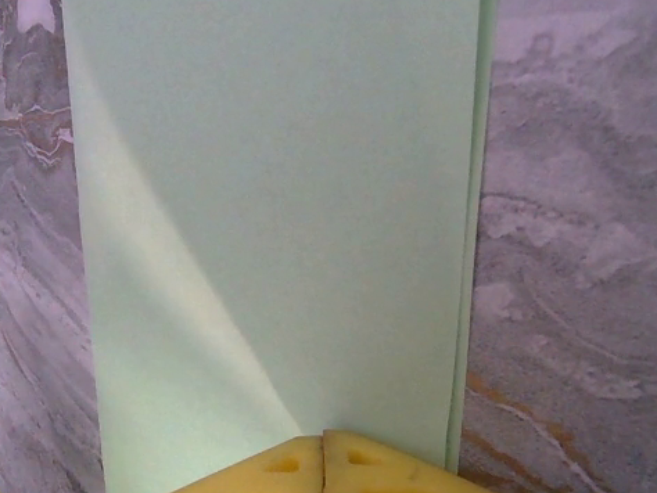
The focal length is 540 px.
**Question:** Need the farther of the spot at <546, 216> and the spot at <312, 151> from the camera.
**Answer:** The spot at <312, 151> is farther.

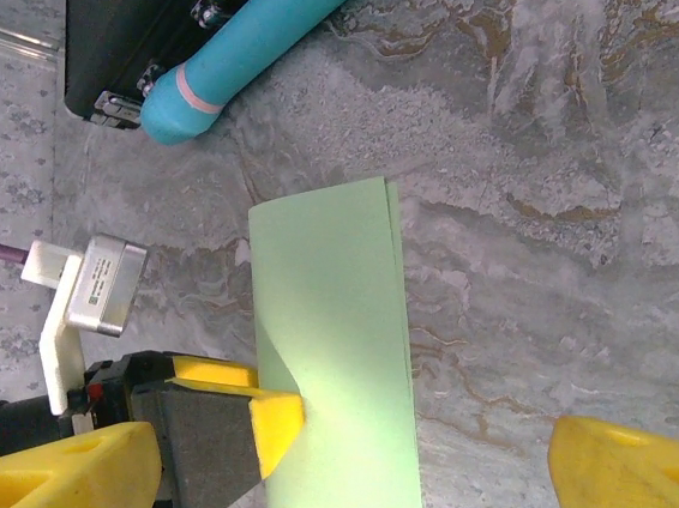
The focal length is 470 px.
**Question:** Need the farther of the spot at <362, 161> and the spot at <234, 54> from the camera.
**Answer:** The spot at <234, 54> is farther.

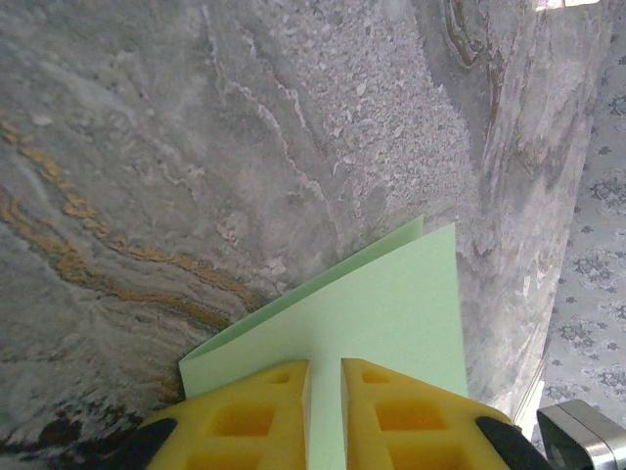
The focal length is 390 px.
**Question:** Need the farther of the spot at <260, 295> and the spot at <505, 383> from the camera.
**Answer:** The spot at <505, 383> is farther.

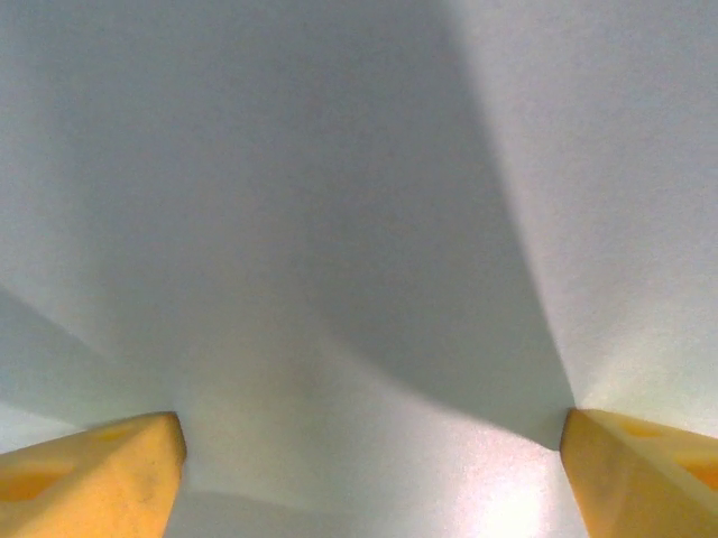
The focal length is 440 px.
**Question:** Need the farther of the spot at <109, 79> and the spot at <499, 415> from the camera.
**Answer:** The spot at <499, 415> is farther.

